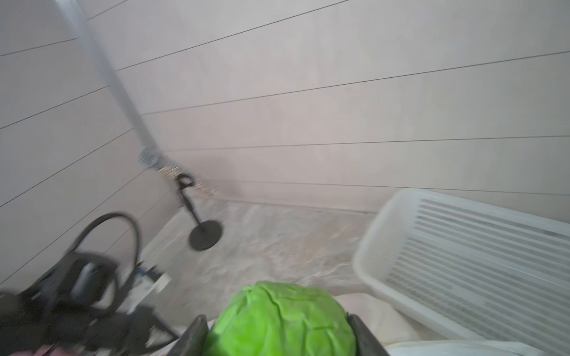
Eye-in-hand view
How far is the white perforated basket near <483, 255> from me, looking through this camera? approximately 45.8 centimeters
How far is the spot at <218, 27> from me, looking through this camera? approximately 51.7 centimeters
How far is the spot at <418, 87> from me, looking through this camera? approximately 45.5 centimeters
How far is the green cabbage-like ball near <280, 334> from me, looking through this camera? approximately 7.0 centimeters
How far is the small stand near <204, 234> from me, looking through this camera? approximately 67.7 centimeters
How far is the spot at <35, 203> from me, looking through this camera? approximately 55.1 centimeters
